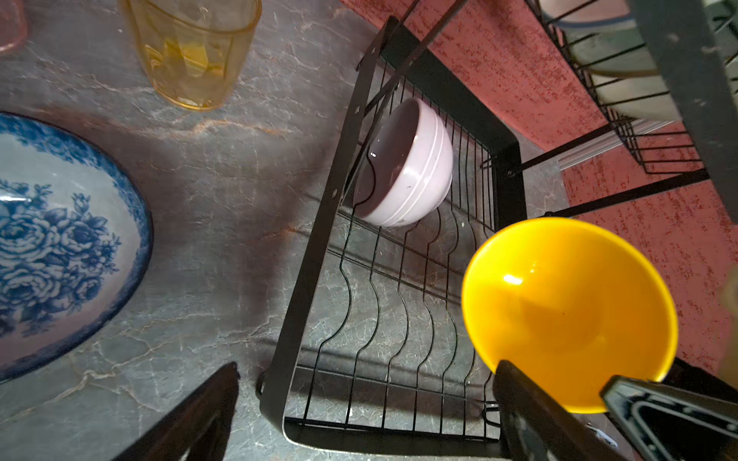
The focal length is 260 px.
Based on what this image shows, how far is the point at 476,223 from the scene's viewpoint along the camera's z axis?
0.420m

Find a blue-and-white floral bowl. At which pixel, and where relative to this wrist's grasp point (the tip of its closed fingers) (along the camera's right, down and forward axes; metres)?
(60, 239), offset (-0.184, -0.045, 0.062)

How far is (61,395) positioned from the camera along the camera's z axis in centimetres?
14.7

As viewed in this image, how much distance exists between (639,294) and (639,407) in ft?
0.190

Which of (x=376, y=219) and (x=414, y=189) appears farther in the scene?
(x=376, y=219)

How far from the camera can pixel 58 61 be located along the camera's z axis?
0.609ft

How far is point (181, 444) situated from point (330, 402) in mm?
182

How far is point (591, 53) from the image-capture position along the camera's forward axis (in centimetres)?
17.4

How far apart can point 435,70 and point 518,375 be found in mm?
373

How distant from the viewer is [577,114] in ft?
2.020

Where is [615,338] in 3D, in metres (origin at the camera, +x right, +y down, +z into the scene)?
(0.156, 0.064, 0.162)

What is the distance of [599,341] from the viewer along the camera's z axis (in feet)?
0.554

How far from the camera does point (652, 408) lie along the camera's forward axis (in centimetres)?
13.1

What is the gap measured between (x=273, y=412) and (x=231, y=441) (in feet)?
0.225

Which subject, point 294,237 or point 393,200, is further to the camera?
point 294,237

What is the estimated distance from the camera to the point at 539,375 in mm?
175

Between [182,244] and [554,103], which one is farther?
[554,103]

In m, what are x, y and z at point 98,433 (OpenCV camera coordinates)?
(-0.156, 0.111, 0.150)
